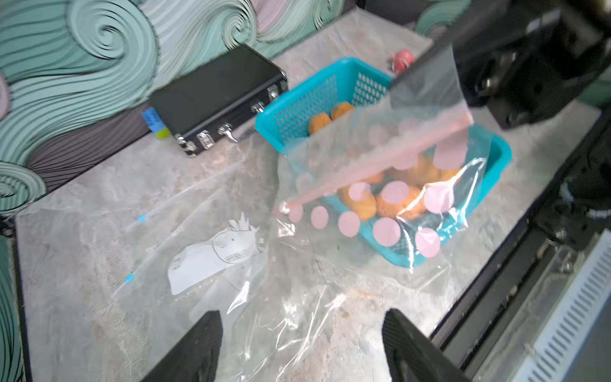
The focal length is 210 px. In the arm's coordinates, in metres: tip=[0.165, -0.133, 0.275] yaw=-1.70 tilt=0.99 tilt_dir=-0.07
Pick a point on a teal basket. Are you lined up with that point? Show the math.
Teal basket: pixel (297, 99)
Spot straight below the gripper: (318, 322)
Error right in the image ≈ -0.023 m
Error up in the image ≈ 0.366 m
Image right, in the arm's axes = (cos(yaw), sin(yaw)) = (cos(-1.70), sin(-1.70)) = (-0.129, -0.992)
Image up, in the arm's axes = (-sin(yaw), cos(yaw)) = (0.992, -0.129)
Move = error right × image right + error up × image up = -0.023 × (-0.129, -0.992) + 0.366 × (0.992, -0.129) = (0.366, -0.024) m
New position = tip + move = (0.165, -0.133) + (0.366, -0.024) = (0.531, -0.157) m
Distance to move = √(0.366² + (-0.024)²) = 0.367 m
Lined up (within 0.02 m)? 0.367 ≥ 0.02, so no
